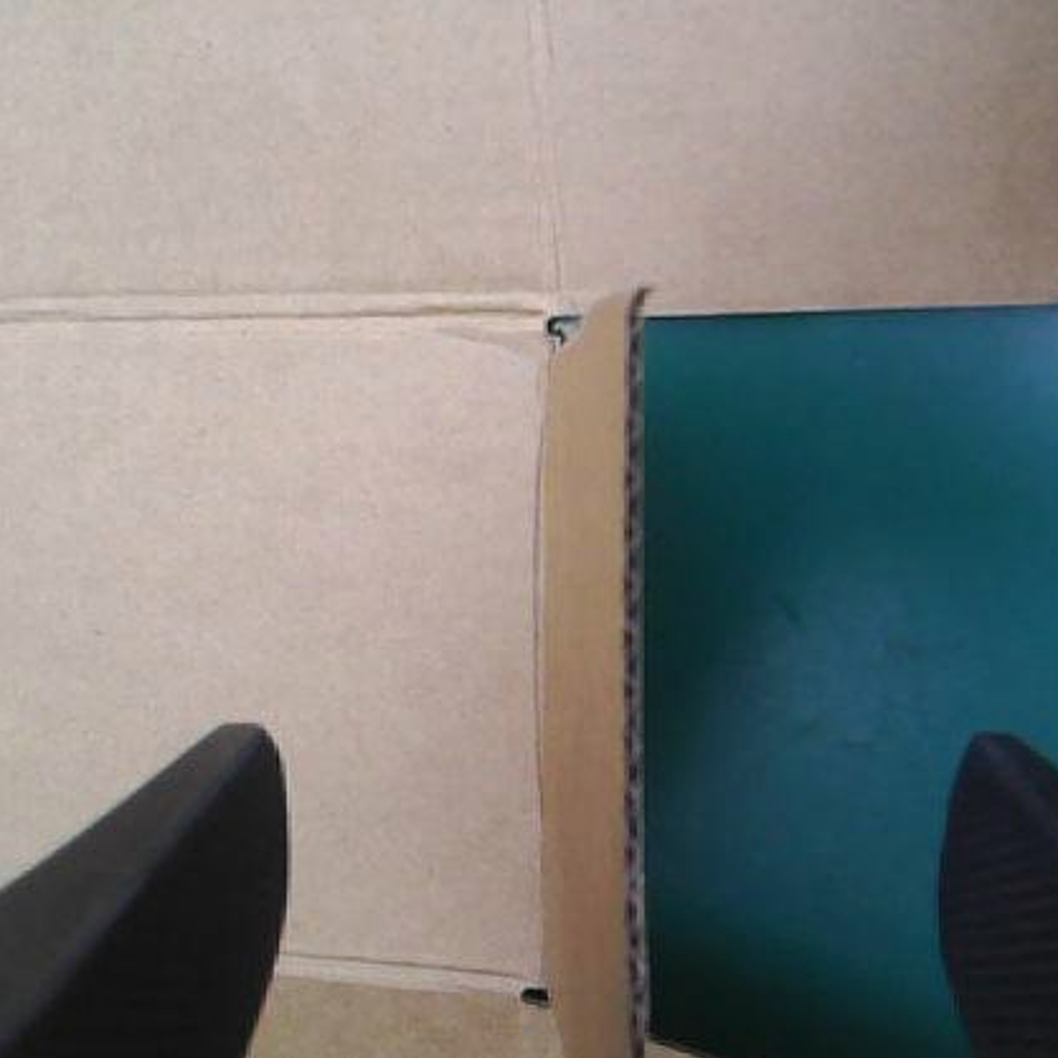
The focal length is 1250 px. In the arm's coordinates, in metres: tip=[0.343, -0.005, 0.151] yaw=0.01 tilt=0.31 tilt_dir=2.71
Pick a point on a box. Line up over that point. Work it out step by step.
Box: at (194, 422)
Spot straight below the gripper: (736, 602)
Gap right in the image: about -0.089 m
Gap up in the image: about 0.022 m
Image right, in the arm's axes = (cos(yaw), sin(yaw)) = (cos(0.01), sin(0.01)) = (1.000, 0.010)
Image up, in the arm's axes = (-sin(yaw), cos(yaw)) = (-0.010, 1.000)
Move = gap right * image right + gap up * image up = -0.089 * (1.000, 0.010) + 0.022 * (-0.010, 1.000) = (-0.089, 0.021) m
Goal = tip + move = (0.343, -0.005) + (-0.089, 0.021) = (0.254, 0.016) m
Distance to move = sqrt((-0.089)^2 + 0.021^2) = 0.091 m
Lined up before the move (within 0.02 m)? 0.091 >= 0.02, so no
